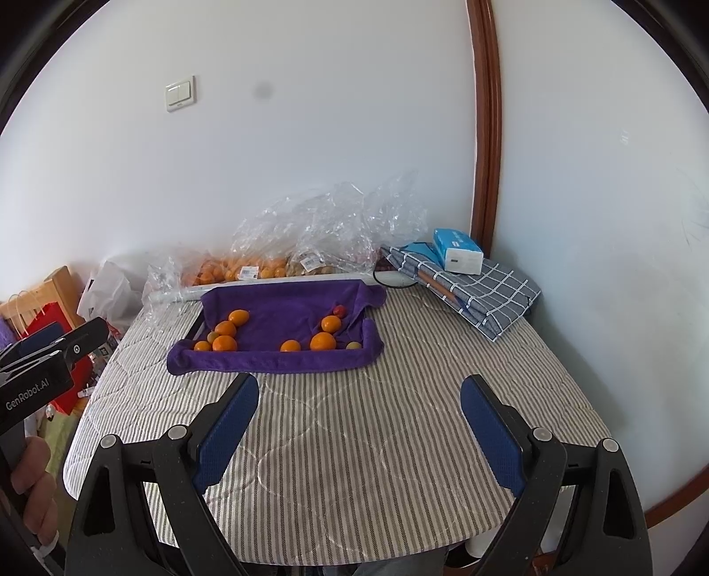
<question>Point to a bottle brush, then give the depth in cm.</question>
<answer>not in frame</answer>
<question>How far apart, point to point, are the spot at 272,388 and the spot at 492,236? In cm, please. Number only.</question>
<answer>70.7</answer>
<question>Find the distance between the folded cloth at 488,288 and the camera. In cm, please. Number only.</question>
<answer>54.6</answer>
<question>Is there a purple tray in this image? Return a boolean.</question>
<answer>true</answer>
